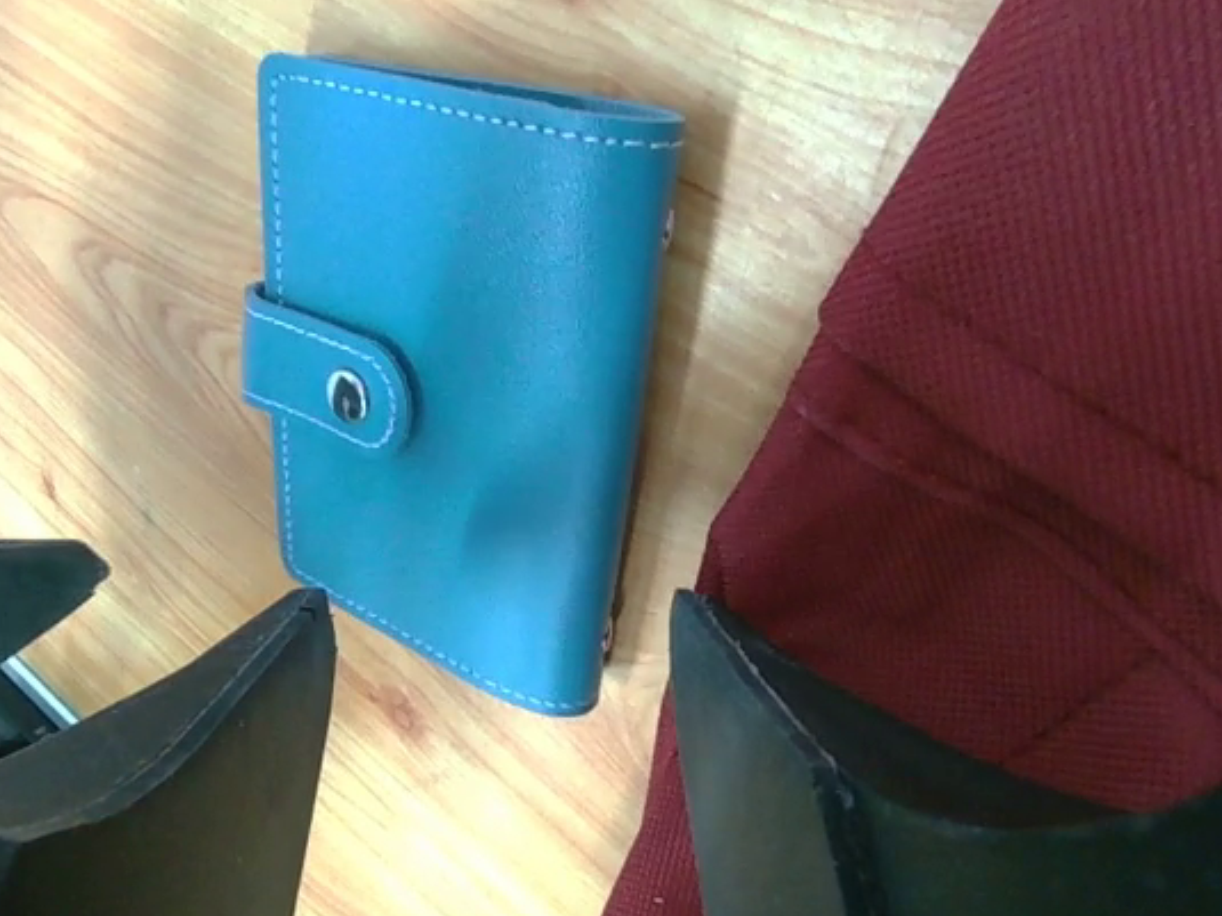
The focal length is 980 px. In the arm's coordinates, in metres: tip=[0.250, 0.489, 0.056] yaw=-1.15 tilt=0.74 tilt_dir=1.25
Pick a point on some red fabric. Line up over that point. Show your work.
Red fabric: at (1099, 519)
Spot straight below the gripper: (538, 561)
Error right in the image ≈ 0.078 m
Error up in the image ≈ 0.031 m
Image right, in the arm's axes = (cos(yaw), sin(yaw)) = (cos(-1.15), sin(-1.15)) = (0.408, -0.913)
Image up, in the arm's axes = (-sin(yaw), cos(yaw)) = (0.913, 0.408)
Move = error right × image right + error up × image up = 0.078 × (0.408, -0.913) + 0.031 × (0.913, 0.408) = (0.060, -0.059) m
Goal = tip + move = (0.250, 0.489) + (0.060, -0.059) = (0.310, 0.430) m
Length of the move = √(0.060² + (-0.059)²) = 0.084 m
Lined up before moving (within 0.02 m)? 0.084 ≥ 0.02, so no
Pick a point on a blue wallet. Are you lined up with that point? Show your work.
Blue wallet: at (467, 195)
Spot straight below the gripper: (538, 561)
Error right in the image ≈ -0.011 m
Error up in the image ≈ 0.060 m
Image right, in the arm's axes = (cos(yaw), sin(yaw)) = (cos(-1.15), sin(-1.15)) = (0.408, -0.913)
Image up, in the arm's axes = (-sin(yaw), cos(yaw)) = (0.913, 0.408)
Move = error right × image right + error up × image up = -0.011 × (0.408, -0.913) + 0.060 × (0.913, 0.408) = (0.050, 0.035) m
Goal = tip + move = (0.250, 0.489) + (0.050, 0.035) = (0.300, 0.524) m
Length of the move = √(0.050² + 0.035²) = 0.061 m
Lined up (within 0.02 m)? 0.061 ≥ 0.02, so no
